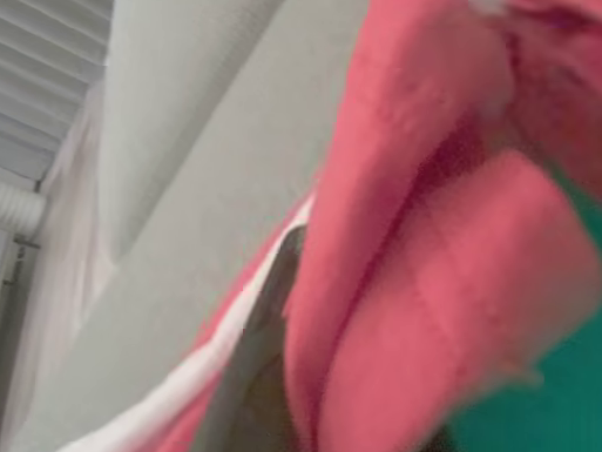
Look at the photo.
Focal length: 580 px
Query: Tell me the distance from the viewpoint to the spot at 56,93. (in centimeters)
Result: 377.9 cm from the camera.
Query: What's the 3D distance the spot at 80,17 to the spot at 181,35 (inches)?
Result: Best guess: 132.0 in.
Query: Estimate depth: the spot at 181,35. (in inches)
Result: Around 22.9 in.
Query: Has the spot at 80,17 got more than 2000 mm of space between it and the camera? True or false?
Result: true
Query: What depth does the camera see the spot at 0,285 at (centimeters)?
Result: The camera is 279.8 cm from the spot at 0,285.
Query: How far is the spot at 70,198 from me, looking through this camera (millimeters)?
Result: Around 2937 mm.
